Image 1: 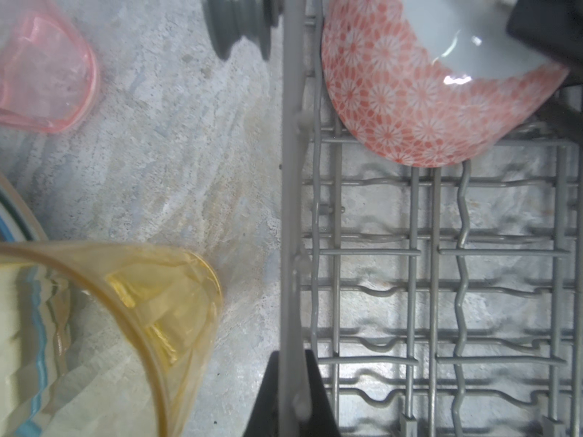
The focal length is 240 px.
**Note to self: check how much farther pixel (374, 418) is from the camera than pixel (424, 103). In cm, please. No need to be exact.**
5 cm

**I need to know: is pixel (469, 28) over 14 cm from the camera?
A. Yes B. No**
B. No

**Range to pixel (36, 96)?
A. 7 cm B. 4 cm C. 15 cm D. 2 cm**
C. 15 cm

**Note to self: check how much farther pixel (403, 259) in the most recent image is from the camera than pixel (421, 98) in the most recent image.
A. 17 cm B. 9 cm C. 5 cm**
C. 5 cm

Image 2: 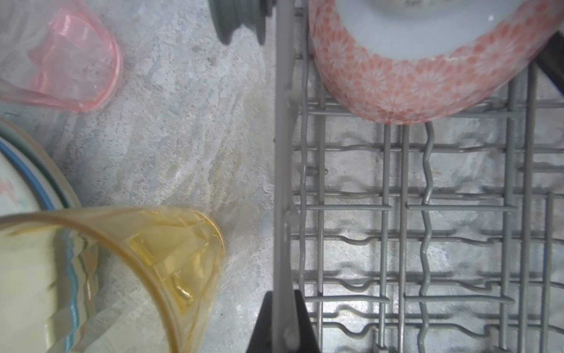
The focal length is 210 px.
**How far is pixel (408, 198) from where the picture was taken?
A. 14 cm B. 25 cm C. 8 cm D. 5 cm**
A. 14 cm

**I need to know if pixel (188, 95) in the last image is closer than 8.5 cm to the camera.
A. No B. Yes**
A. No

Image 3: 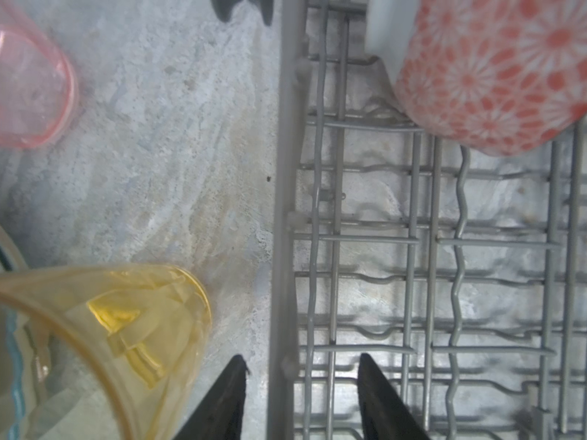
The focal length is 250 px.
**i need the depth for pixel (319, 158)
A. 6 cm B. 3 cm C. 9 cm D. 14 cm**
D. 14 cm

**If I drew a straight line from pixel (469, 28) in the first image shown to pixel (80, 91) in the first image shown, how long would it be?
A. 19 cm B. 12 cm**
A. 19 cm

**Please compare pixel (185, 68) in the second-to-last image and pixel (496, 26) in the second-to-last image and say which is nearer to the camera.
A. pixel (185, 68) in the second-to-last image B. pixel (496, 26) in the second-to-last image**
B. pixel (496, 26) in the second-to-last image

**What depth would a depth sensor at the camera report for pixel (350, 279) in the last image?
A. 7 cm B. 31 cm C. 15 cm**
C. 15 cm

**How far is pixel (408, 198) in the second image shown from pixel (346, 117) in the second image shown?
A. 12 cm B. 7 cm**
B. 7 cm

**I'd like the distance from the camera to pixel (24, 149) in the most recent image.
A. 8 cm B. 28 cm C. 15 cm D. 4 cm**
C. 15 cm

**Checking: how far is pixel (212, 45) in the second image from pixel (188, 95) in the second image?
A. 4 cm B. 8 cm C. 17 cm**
A. 4 cm

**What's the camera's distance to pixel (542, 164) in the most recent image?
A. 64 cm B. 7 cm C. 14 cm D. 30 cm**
C. 14 cm

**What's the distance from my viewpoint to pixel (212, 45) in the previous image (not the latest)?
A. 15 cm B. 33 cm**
A. 15 cm

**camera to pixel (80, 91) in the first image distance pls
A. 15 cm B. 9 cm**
A. 15 cm

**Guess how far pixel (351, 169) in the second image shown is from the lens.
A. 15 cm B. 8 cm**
A. 15 cm

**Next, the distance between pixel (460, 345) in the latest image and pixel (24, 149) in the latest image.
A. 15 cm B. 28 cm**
B. 28 cm

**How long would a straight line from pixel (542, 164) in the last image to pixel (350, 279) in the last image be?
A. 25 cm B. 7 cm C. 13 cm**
C. 13 cm

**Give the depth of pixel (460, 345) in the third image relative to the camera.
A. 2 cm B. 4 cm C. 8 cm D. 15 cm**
D. 15 cm

